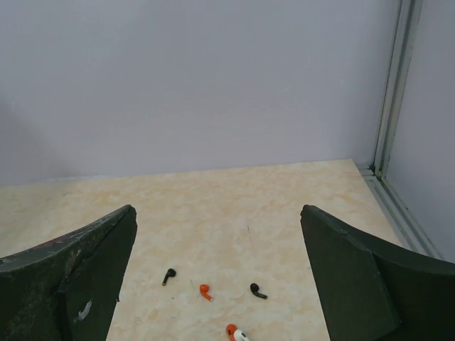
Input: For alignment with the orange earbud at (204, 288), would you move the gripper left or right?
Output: left
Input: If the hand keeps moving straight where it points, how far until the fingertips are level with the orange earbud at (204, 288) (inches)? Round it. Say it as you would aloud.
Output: three inches
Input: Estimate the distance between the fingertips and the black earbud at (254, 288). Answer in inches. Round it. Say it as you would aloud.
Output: fourteen inches
